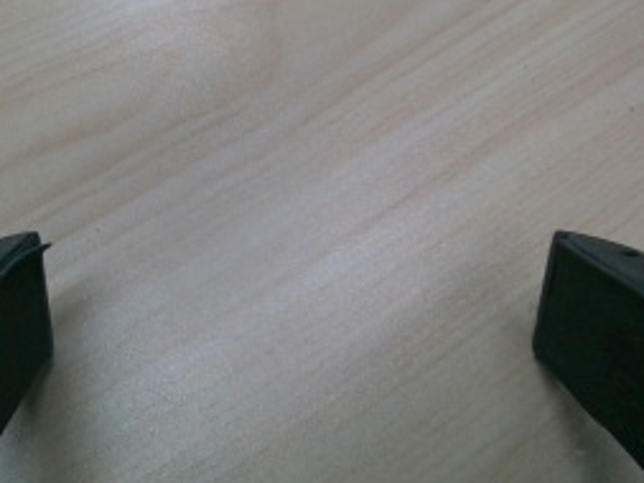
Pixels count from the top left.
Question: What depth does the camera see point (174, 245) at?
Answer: About 106 millimetres from the camera.

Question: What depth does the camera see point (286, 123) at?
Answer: About 122 millimetres from the camera.

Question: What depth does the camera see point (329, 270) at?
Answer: About 108 millimetres from the camera.

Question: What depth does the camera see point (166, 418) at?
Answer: About 92 millimetres from the camera.

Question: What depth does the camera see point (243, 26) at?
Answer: About 133 millimetres from the camera.

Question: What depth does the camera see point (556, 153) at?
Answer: About 129 millimetres from the camera.

